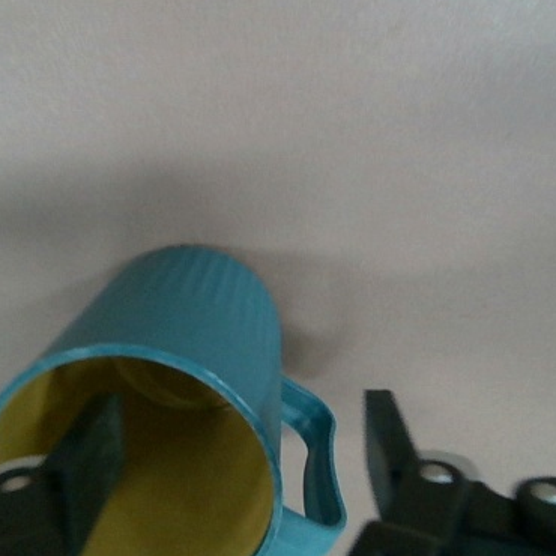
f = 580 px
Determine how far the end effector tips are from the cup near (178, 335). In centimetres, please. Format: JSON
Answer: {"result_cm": 3.2}
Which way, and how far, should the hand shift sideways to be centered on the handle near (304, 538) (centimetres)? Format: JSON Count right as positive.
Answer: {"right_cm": 1.8}
